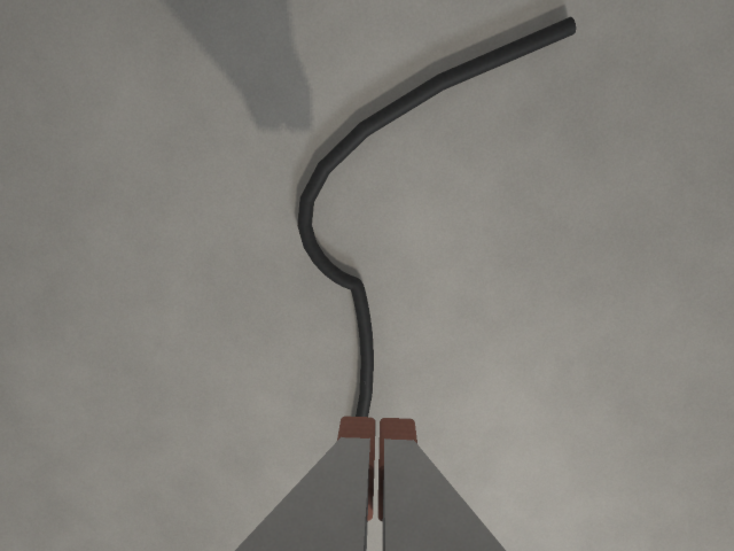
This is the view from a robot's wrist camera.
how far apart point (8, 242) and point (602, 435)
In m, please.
0.284 m.
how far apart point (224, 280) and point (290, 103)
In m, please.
0.080 m.
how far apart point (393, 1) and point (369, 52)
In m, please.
0.019 m.
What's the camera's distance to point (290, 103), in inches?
6.8 in.
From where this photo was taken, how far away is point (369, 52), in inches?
6.6 in.
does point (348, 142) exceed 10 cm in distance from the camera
Yes.
